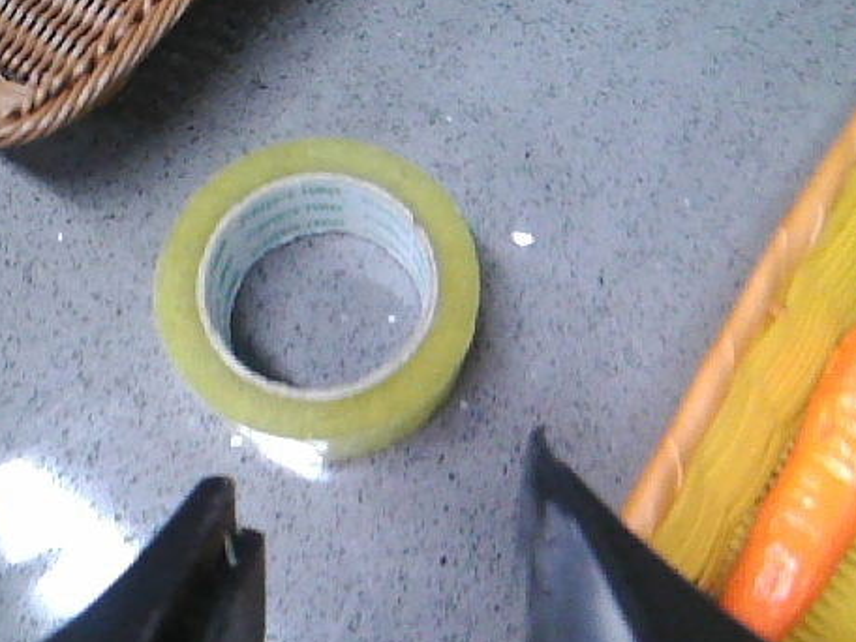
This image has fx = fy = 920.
Q1. Check whether the width of the tape is under 0.08 meters.
A1. no

